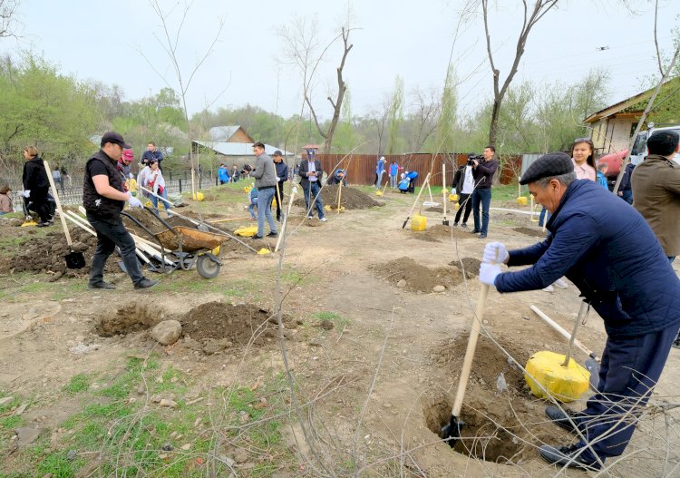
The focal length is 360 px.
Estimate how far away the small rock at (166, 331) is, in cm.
328.5
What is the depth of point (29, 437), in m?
2.24
